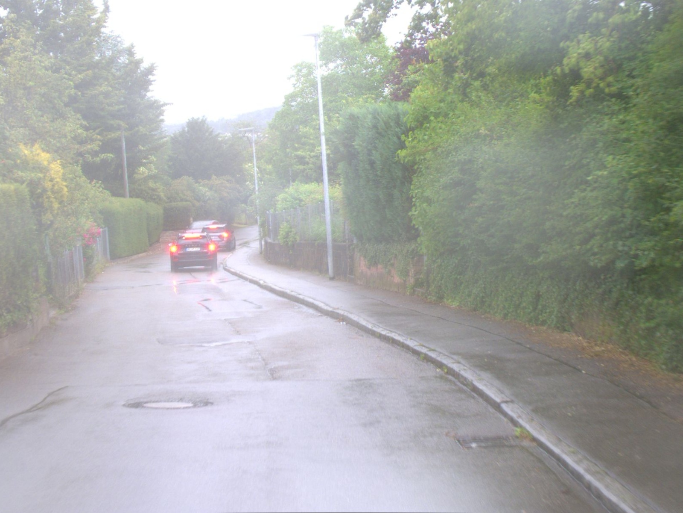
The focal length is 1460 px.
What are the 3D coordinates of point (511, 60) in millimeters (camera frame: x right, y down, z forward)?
(1720, -1964, 14814)

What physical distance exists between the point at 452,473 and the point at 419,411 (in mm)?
3072

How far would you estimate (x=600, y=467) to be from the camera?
8.72 meters

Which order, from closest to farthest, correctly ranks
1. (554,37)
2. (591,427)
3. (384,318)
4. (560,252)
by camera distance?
(591,427) < (554,37) < (560,252) < (384,318)

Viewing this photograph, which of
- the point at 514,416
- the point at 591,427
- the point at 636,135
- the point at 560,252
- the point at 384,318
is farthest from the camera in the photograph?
the point at 384,318

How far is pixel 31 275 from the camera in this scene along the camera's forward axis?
63.1 feet

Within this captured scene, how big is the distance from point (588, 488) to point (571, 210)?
23.2 ft

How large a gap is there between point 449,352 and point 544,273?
223 centimetres

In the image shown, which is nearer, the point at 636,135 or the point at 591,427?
the point at 591,427

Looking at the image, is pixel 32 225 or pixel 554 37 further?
pixel 32 225

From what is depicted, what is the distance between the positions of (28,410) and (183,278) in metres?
41.6

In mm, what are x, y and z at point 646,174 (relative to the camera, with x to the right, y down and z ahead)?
(2447, -653, 11770)

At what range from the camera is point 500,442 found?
10.5 metres

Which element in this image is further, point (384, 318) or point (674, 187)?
point (384, 318)

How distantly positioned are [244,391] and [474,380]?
223cm

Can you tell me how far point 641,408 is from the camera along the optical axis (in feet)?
36.1

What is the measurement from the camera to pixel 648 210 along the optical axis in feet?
37.8

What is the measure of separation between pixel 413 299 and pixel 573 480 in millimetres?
17715

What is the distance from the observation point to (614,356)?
1432 centimetres

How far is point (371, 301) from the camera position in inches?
1058

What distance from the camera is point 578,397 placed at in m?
11.7

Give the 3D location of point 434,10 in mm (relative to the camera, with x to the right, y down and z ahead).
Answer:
(937, -2466, 14767)

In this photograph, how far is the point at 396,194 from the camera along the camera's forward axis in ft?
89.4
